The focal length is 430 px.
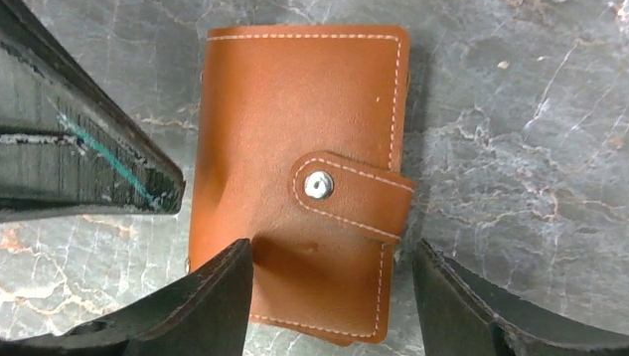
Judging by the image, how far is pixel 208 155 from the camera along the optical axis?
0.16 m

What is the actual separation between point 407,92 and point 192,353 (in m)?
0.11

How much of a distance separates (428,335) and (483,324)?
49 mm

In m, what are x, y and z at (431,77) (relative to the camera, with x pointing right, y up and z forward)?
(0.041, 0.035, 0.151)

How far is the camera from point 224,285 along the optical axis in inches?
4.28

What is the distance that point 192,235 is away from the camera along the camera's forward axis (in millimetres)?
164

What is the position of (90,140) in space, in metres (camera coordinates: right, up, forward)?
(-0.063, 0.010, 0.124)

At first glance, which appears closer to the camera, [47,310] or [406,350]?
[406,350]

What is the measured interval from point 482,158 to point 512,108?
0.02m

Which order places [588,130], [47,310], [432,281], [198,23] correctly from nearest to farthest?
[432,281] → [588,130] → [198,23] → [47,310]

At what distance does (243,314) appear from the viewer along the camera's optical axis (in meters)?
0.13

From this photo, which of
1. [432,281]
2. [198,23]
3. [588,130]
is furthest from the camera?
[198,23]

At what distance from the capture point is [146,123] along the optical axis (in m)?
0.19

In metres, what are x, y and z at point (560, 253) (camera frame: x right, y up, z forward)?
(0.082, -0.025, 0.137)

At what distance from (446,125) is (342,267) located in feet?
0.20

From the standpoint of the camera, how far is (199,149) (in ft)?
0.54

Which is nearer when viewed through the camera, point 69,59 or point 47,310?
point 69,59

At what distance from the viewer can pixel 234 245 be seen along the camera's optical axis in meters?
0.14

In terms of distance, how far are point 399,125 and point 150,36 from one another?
0.377ft

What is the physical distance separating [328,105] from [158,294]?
3.08 inches

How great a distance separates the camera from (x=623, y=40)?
0.437 feet

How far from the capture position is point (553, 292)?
0.452 feet
